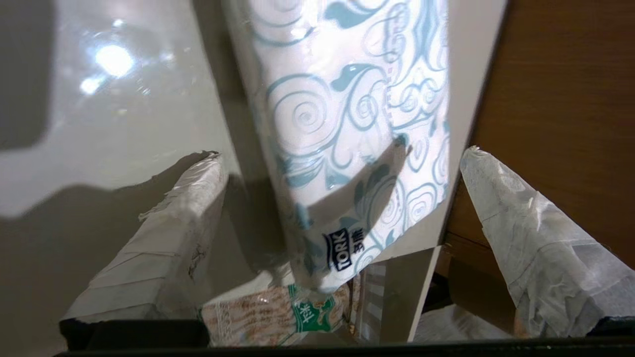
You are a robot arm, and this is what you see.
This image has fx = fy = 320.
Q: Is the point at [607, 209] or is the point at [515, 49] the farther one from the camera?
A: the point at [515, 49]
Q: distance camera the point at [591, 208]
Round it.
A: The point at [591, 208] sits about 0.21 meters away.
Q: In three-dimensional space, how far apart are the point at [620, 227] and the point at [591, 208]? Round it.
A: Estimated: 0.02 meters.
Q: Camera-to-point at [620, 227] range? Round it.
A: The depth is 0.19 meters.
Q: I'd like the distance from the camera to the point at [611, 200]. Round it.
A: That's 0.20 meters.
